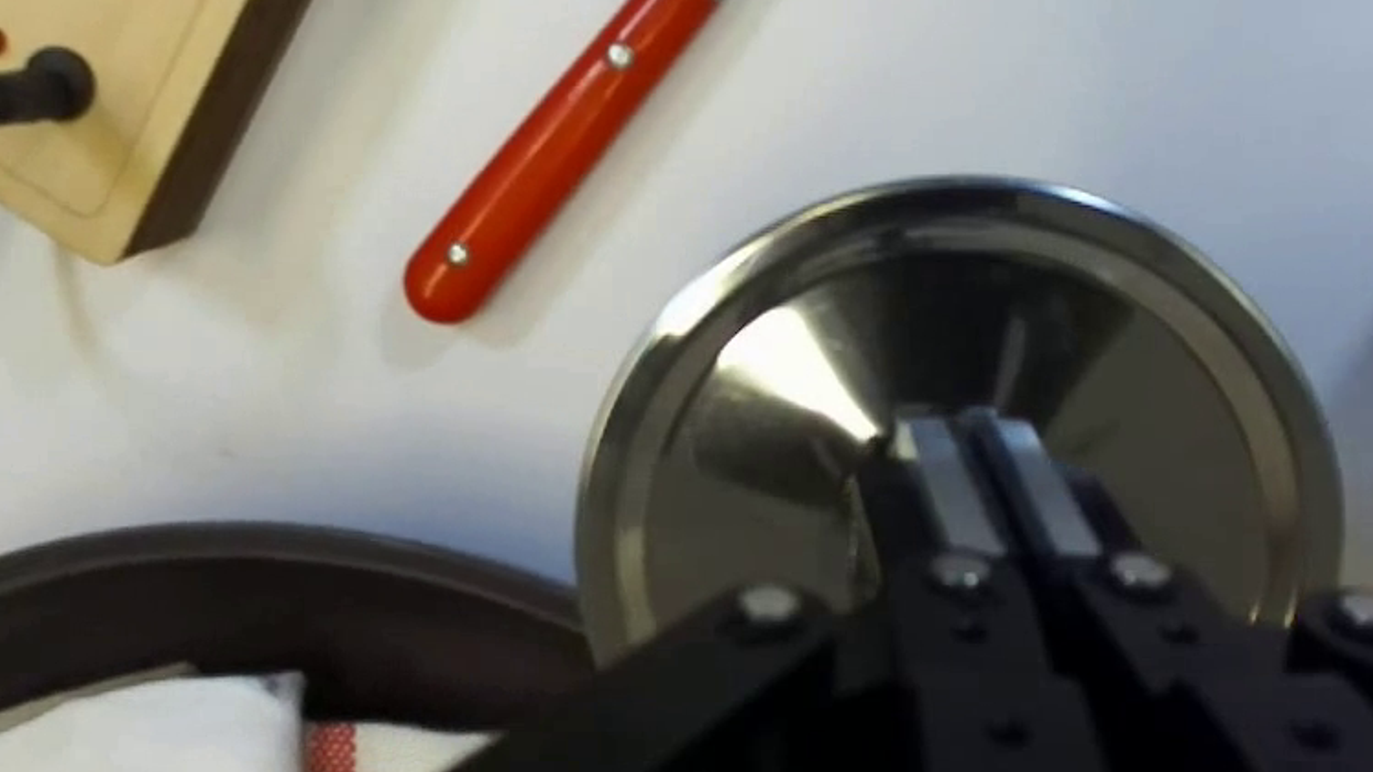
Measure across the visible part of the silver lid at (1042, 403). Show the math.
True size ≈ 9.4 cm
Endpoints: (595, 424), (1311, 391)
Apparent size = √((1311 − 595)² + (424 − 391)²) = 717 px
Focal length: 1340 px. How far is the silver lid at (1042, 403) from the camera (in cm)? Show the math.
Depth = focal length × true size / apparent size = 1340 × 9.4 / 717 = 17.6 cm
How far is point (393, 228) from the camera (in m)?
0.284
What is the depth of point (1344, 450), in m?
0.266
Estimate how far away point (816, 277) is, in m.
0.179
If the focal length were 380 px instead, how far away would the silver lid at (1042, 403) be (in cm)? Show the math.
Depth = focal length × true size / apparent size = 380 × 9.4 / 717 = 5.0 cm
